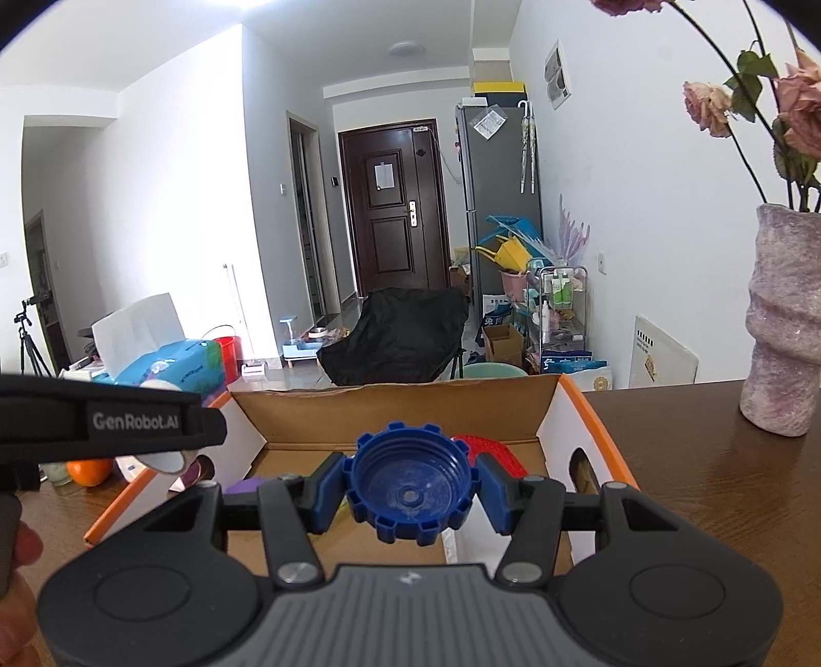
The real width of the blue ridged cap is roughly 4.5 cm.
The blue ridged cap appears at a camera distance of 13.6 cm.
